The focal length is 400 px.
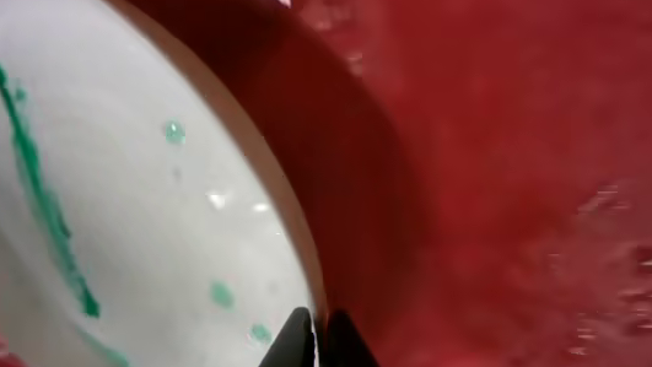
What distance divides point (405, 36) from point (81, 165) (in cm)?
11.1

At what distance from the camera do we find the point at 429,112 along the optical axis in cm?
9.3

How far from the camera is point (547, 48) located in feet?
0.26

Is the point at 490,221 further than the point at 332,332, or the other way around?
the point at 490,221

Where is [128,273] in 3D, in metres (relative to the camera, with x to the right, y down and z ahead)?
(-0.073, 0.033, 0.146)

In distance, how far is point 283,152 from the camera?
11.0 cm

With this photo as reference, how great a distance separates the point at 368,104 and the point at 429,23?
0.074 feet

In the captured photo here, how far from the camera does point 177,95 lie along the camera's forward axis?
10.6cm

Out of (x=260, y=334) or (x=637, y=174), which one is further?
(x=260, y=334)

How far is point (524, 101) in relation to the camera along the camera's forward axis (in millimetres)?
85

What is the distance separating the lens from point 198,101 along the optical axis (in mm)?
104

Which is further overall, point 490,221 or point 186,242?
point 186,242

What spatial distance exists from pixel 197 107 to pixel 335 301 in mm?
72

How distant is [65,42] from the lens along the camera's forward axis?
0.367ft

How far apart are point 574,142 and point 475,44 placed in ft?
0.10

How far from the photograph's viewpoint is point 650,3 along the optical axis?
7.2 centimetres

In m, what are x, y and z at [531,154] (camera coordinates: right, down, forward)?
(0.046, -0.007, 0.090)

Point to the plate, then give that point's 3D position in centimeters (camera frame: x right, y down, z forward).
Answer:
(114, 205), at (-7.2, 0.7, 13.3)
